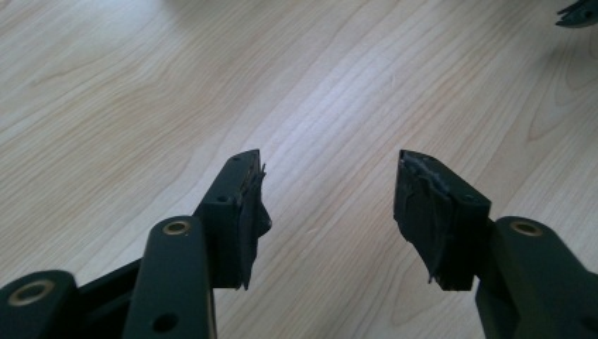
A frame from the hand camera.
**At what distance from the camera does pixel 47,92 appear? Use a full sentence.**
Pixel 47,92 has a depth from the camera of 6.6 inches.

**Estimate the distance that separates pixel 443,153 and pixel 219,301. Use a full sentence.**
The direct distance between pixel 443,153 and pixel 219,301 works out to 5.5 inches.

**is pixel 443,153 closer than 4.4 inches to the camera**
no

